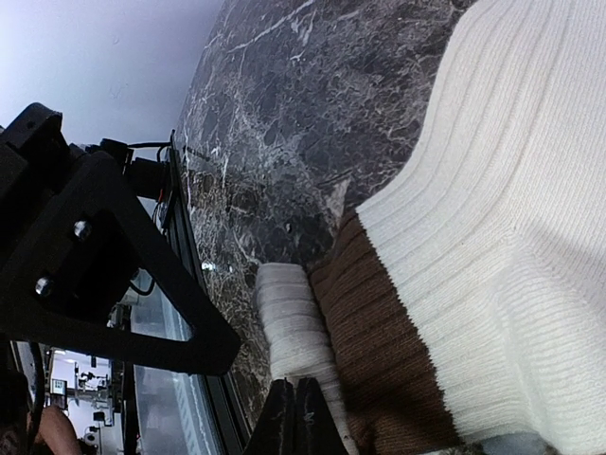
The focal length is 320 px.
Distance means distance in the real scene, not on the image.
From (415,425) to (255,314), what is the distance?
0.110 m

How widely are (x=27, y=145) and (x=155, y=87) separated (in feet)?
2.120

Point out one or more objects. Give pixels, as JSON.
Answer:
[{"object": "brown band", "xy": [380, 350]}]

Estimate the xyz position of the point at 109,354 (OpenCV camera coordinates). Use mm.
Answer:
(-54, 37, 80)

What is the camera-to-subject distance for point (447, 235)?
2.95 inches

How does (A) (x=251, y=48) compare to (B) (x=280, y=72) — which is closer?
(B) (x=280, y=72)

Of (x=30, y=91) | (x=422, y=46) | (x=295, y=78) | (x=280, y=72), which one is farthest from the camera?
(x=30, y=91)

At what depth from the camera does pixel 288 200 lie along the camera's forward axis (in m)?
0.156

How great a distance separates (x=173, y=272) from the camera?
9.5 centimetres

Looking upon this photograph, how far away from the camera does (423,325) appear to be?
0.242ft

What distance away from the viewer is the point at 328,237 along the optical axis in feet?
0.409

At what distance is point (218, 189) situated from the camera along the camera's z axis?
261 mm

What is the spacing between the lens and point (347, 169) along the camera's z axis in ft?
0.396

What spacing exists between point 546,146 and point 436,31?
61mm

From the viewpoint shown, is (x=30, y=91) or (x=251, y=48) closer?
(x=251, y=48)

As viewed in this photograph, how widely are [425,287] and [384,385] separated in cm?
2.9

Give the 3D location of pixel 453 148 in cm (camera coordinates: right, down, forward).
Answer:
(4.2, -2.1, 7.6)

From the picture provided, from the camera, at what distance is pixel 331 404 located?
8.6 cm
